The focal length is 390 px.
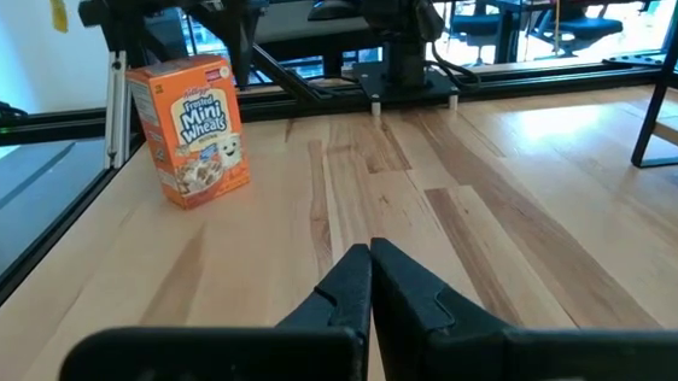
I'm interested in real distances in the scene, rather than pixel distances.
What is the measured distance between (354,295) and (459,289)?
0.198 meters

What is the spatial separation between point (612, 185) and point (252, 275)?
0.315 metres

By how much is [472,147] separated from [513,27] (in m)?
2.549

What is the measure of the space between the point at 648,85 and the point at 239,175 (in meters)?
0.592

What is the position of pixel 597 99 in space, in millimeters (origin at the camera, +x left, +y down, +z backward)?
(-351, -124, -529)

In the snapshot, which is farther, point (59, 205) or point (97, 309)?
point (59, 205)

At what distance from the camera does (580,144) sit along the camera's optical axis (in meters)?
0.415

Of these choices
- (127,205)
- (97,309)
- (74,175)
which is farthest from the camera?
(74,175)

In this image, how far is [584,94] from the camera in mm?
547

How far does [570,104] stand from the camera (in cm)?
51.8

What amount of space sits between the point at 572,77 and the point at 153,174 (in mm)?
576

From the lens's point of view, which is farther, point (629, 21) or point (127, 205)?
point (629, 21)

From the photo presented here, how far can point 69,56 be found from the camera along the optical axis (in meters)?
2.755

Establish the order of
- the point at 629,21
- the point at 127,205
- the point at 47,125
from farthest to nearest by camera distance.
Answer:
the point at 629,21 > the point at 47,125 > the point at 127,205

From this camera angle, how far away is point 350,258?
8.9 cm

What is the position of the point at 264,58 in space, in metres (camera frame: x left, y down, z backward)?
(0.096, -0.170, -0.498)

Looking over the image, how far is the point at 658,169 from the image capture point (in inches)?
14.19

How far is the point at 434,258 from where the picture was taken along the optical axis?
0.276 meters

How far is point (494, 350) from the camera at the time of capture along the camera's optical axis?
1.52 inches

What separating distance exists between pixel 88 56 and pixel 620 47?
4.174 metres

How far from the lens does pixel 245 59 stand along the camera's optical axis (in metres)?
0.340

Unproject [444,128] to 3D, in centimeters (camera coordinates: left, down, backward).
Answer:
(-12.9, -7.6, -47.8)

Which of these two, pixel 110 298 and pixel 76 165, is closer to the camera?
pixel 110 298
